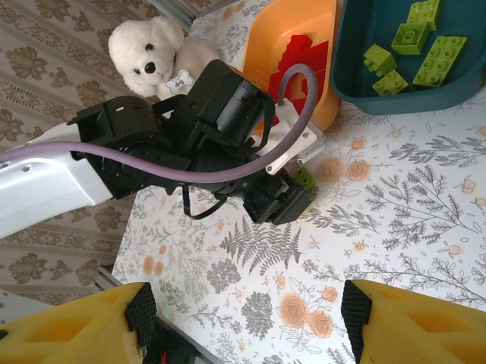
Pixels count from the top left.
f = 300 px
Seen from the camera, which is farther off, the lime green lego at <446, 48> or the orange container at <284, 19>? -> The orange container.
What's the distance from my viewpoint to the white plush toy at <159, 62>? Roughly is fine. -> 52 cm.
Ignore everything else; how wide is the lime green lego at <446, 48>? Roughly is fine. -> 3 cm.
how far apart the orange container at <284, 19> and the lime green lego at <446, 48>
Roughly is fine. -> 27 cm.
